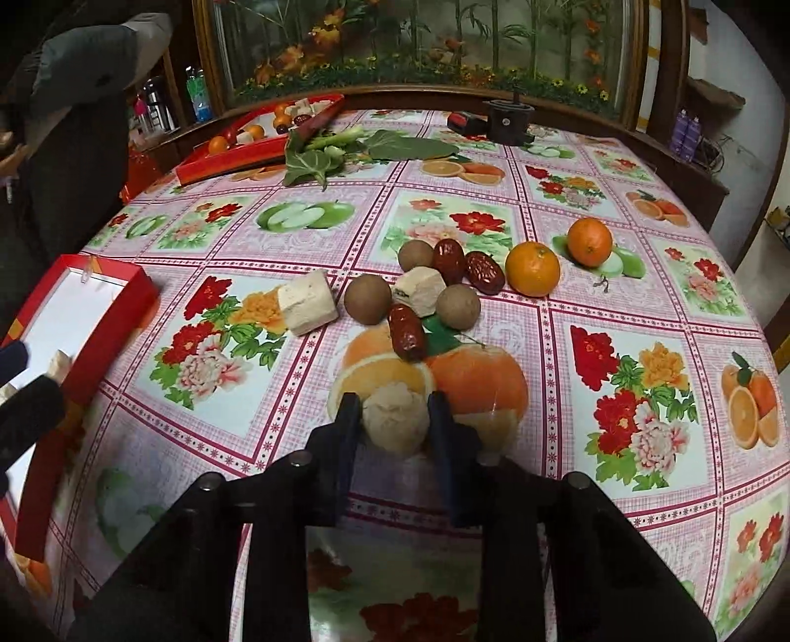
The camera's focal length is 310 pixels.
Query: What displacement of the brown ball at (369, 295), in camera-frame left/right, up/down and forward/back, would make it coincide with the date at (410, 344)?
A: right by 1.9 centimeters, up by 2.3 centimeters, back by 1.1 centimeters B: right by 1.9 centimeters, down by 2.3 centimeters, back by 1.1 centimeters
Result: B
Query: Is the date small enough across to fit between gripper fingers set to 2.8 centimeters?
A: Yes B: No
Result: A
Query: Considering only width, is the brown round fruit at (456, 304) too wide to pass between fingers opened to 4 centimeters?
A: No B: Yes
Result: A
